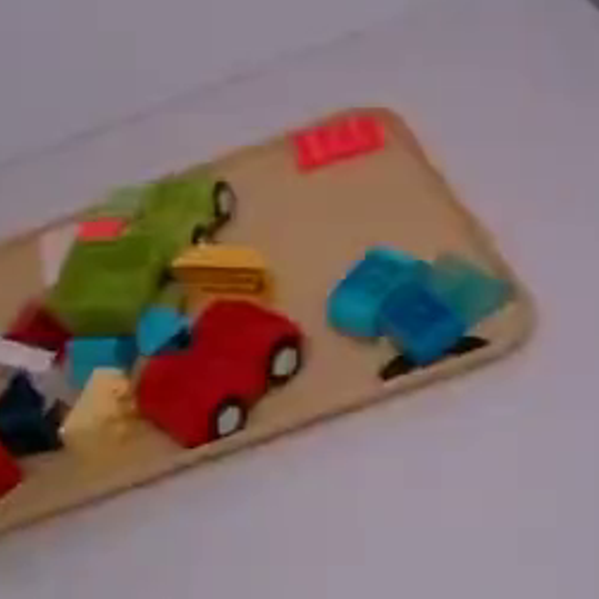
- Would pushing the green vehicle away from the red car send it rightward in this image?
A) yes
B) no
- B
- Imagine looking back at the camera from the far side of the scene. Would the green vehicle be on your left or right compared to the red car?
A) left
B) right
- B
